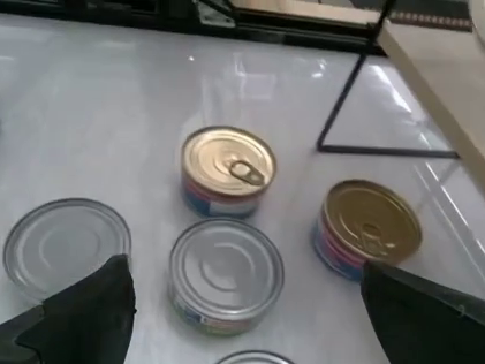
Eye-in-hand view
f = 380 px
Operator: What's the z-distance of the silver tin at (67, 236) from the camera?
(a) 96.4 cm
(b) 27.2 cm
(c) 63.3 cm
(d) 41.5 cm
Robot: b
Operator: Does the top tin at (228, 160) surpass 6 cm in width?
(a) No
(b) Yes
Robot: b
Operator: From this vantage point, how far off is the top tin at (228, 160)?
(a) 21.2 cm
(b) 33.3 cm
(c) 52.3 cm
(d) 82.1 cm
Robot: b
